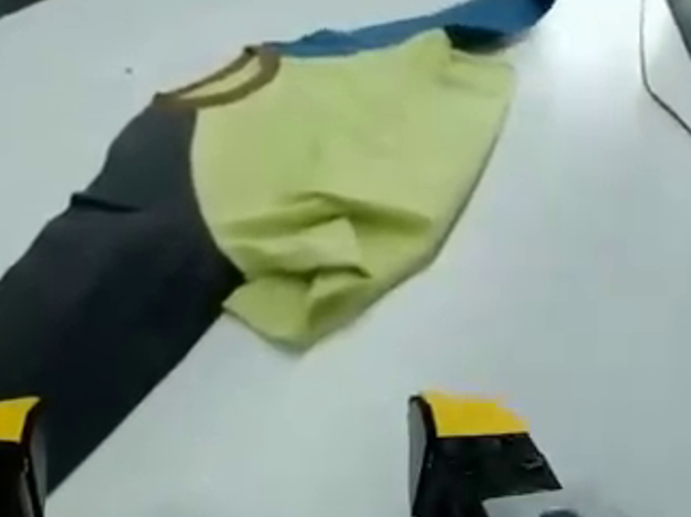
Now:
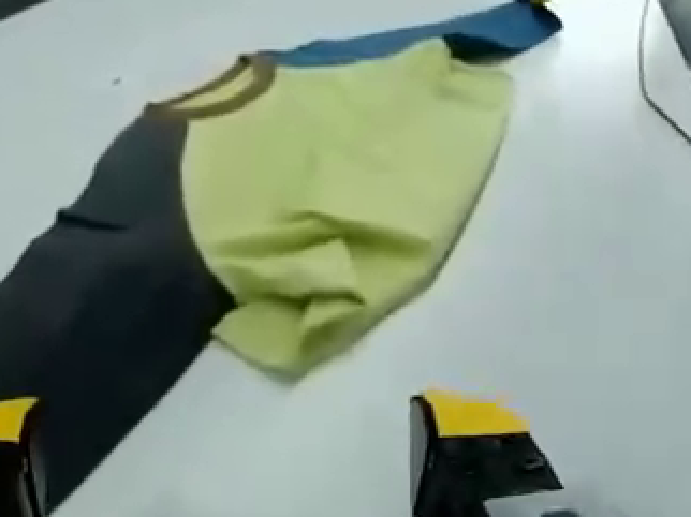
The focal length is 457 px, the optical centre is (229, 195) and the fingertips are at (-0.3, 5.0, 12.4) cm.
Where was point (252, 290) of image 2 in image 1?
[260, 267]
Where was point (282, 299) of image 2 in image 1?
[289, 274]
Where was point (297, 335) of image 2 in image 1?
[304, 308]
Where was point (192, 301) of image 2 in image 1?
[199, 286]
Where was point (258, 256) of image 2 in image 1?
[266, 236]
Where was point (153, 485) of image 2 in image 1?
[159, 472]
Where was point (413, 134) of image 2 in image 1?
[414, 120]
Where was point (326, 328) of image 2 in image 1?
[332, 300]
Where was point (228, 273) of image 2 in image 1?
[238, 252]
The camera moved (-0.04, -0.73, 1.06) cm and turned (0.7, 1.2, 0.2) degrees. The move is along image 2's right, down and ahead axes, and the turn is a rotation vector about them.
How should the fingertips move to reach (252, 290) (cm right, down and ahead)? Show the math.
In image 1: (260, 267)
Lens distortion: too large to triangulate
Estimated depth ≈ 22.2 cm
Right of the camera = (x − centre x) × depth ÷ focal length = (252 − 229) × 22.2 ÷ 457 = 1.1 cm
Down from the camera = (y − centre y) × depth ÷ focal length = (290 − 195) × 22.2 ÷ 457 = 4.6 cm
From the fingertips = (right, down, depth) − fingertips = (1.1, 4.6, 22.2) − (-0.3, 5.0, 12.4) = (1.4, -0.4, 9.8) cm
Between the fingers? no
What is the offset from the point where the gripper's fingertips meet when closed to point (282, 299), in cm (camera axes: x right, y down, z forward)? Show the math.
In image 1: (289, 274)
Lens distortion: small
Without the rotation = (289, 274) rotated by (-0.7, -1.2, -0.2) degrees = (280, 279)
Parallax in y = 279 − 299 = -20 px
Pixels from centre = 279 − 195 = 84 px
Depth = (focal length × move down − pixels from centre × move ahead) ÷ parallax = (457 × (-0.73) − 84 × 1.06) ÷ (-20) = (-333.61 − 89.04) ÷ (-20) = -422.65 ÷ (-20) = 21.1 cm
Right of the camera = (x − centre x) × depth ÷ focal length = (282 − 229) × 21.1 ÷ 457 = 2.4 cm
Down from the camera = (y − centre y) × depth ÷ focal length = (299 − 195) × 21.1 ÷ 457 = 4.8 cm
From the fingertips = (right, down, depth) − fingertips = (2.4, 4.8, 21.1) − (-0.3, 5.0, 12.4) = (2.7, -0.2, 8.7) cm
Between the fingers? no
